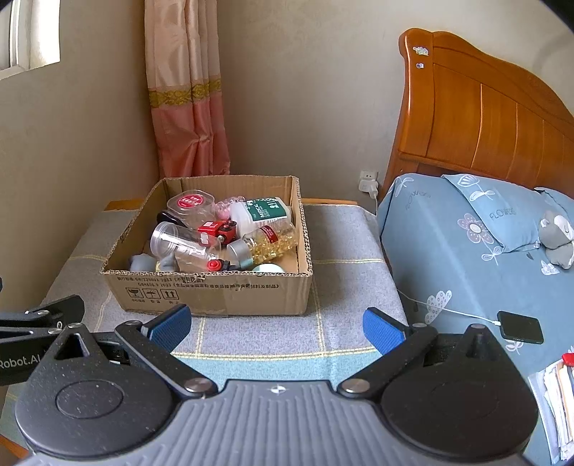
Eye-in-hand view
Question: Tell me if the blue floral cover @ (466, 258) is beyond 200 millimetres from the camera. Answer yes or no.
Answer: Yes

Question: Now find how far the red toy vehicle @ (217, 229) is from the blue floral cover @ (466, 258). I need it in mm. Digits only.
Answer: 629

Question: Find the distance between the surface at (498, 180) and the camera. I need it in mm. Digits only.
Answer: 805

